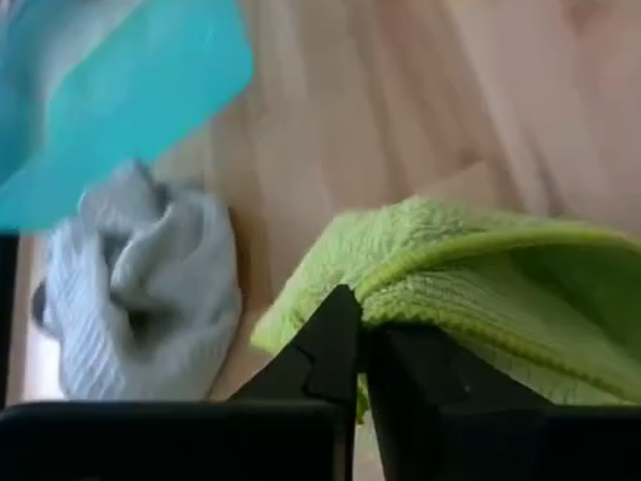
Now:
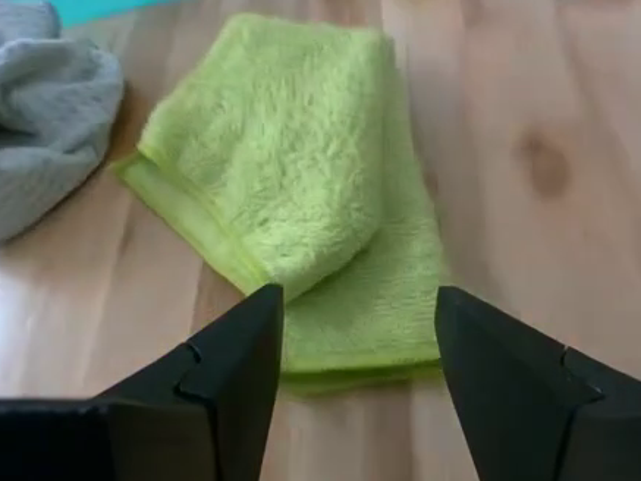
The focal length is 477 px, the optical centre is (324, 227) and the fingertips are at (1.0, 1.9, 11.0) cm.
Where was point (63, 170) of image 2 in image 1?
[215, 341]
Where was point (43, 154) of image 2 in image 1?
[194, 337]
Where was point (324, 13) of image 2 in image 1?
[397, 70]
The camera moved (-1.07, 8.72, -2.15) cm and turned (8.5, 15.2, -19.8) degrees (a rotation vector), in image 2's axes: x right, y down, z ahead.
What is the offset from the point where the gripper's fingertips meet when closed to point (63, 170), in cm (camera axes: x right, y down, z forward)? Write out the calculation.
Same point in image 1: (215, 341)
Lens distortion: small
Corrected for the turn = (215, 341) rotated by (-8.5, -15.2, 19.8) degrees = (10, 361)
Disparity in y = 361 - 170 = 191 px
Pixels from centre = 361 - 227 = 134 px
Depth = (focal length * move down - pixels from centre * move ahead) / disparity = (477 * 8.72 - 134 * (-2.15)) / 191 = (4159.44 - (-288.1)) / 191 = 4447.54 / 191 = 23.3 cm
Right of the camera ≈ -12.9 cm
Down from the camera ≈ -2.8 cm
From the fingertips = (right, down, depth) - fingertips = (-12.9, -2.8, 23.3) - (1.0, 1.9, 11.0) = (-13.9, -4.7, 12.3) cm
Would closing now pinch that exact spot? no
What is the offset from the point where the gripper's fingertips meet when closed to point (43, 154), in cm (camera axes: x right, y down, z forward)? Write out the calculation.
Same point in image 1: (194, 337)
Lens distortion: small
Corrected for the turn = (194, 337) rotated by (-8.5, -15.2, 19.8) degrees = (-14, 349)
Disparity in y = 349 - 154 = 195 px
Pixels from centre = 349 - 227 = 122 px
Depth = (focal length * move down - pixels from centre * move ahead) / disparity = (477 * 8.72 - 122 * (-2.15)) / 195 = (4159.44 - (-262.3)) / 195 = 4421.74 / 195 = 22.7 cm
Right of the camera = (x - centre x) * depth / focal length = (43 - 324) * 22.7 / 477 = -13.4 cm
Down from the camera = (y - centre y) * depth / focal length = (154 - 227) * 22.7 / 477 = -3.5 cm
From the fingertips = (right, down, depth) - fingertips = (-13.4, -3.5, 22.7) - (1.0, 1.9, 11.0) = (-14.4, -5.4, 11.7) cm
Would closing now pinch that exact spot? no
